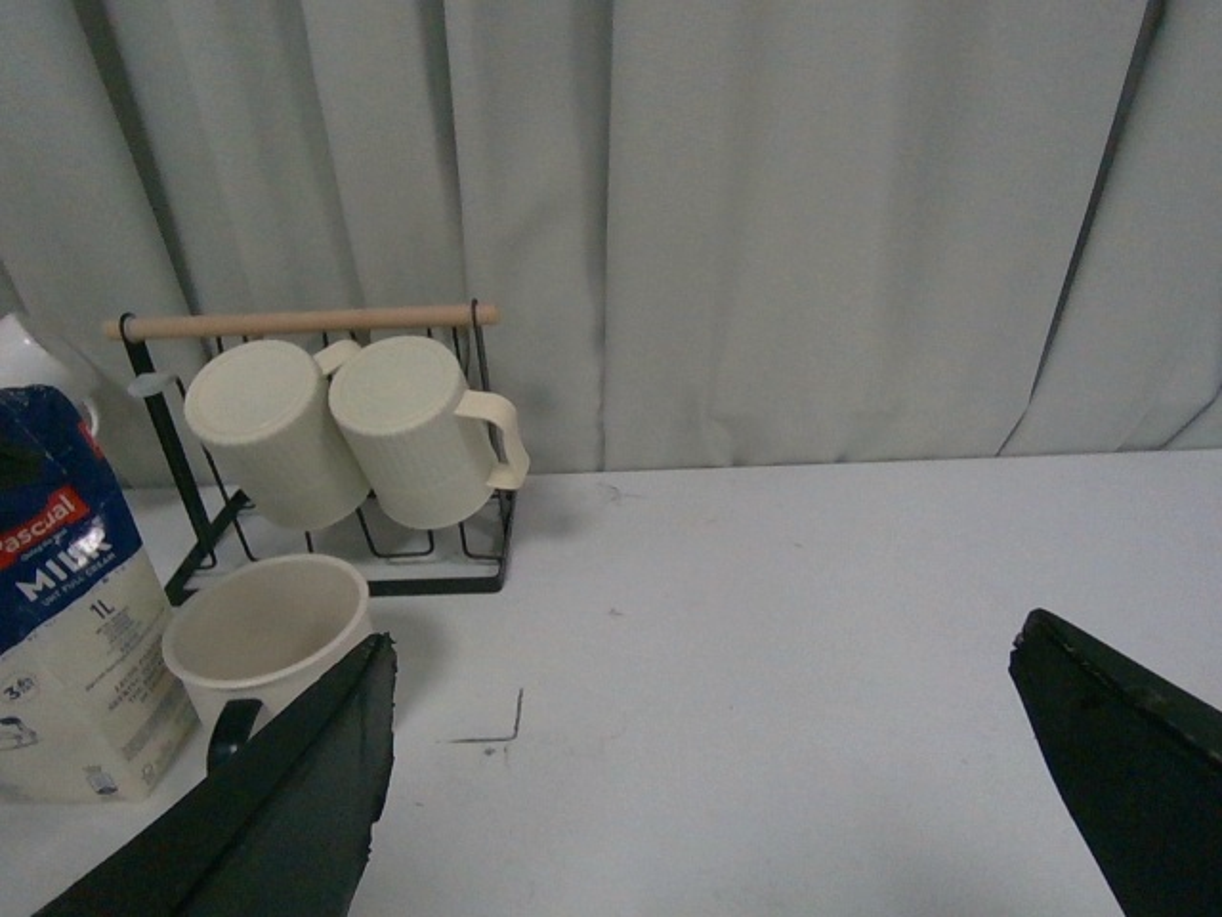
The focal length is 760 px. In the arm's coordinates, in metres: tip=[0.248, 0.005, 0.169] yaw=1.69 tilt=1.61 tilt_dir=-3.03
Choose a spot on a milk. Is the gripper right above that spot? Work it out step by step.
Milk: at (67, 602)
Spot straight below the gripper: below the picture
Gap right in the picture: about -0.253 m
Gap up in the picture: about 0.187 m
Picture right, in the arm's axes = (cos(yaw), sin(yaw)) = (cos(1.69), sin(1.69)) = (-0.119, 0.993)
Picture up, in the arm's axes = (-sin(yaw), cos(yaw)) = (-0.993, -0.119)
Move = gap right * picture right + gap up * picture up = -0.253 * (-0.119, 0.993) + 0.187 * (-0.993, -0.119) = (-0.156, -0.273) m
New position = tip + move = (0.248, 0.005) + (-0.156, -0.273) = (0.092, -0.268) m
Length of the move = sqrt((-0.156)^2 + (-0.273)^2) = 0.314 m
Lined up (within 0.02 m)? 0.314 >= 0.02, so no
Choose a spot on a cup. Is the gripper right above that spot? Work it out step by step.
Cup: at (268, 631)
Spot straight below the gripper: below the picture
Gap right in the picture: about -0.203 m
Gap up in the picture: about 0.247 m
Picture right, in the arm's axes = (cos(yaw), sin(yaw)) = (cos(1.69), sin(1.69)) = (-0.119, 0.993)
Picture up, in the arm's axes = (-sin(yaw), cos(yaw)) = (-0.993, -0.119)
Move = gap right * picture right + gap up * picture up = -0.203 * (-0.119, 0.993) + 0.247 * (-0.993, -0.119) = (-0.221, -0.231) m
New position = tip + move = (0.248, 0.005) + (-0.221, -0.231) = (0.027, -0.226) m
Length of the move = sqrt((-0.221)^2 + (-0.231)^2) = 0.320 m
Lined up (within 0.02 m)? 0.320 >= 0.02, so no
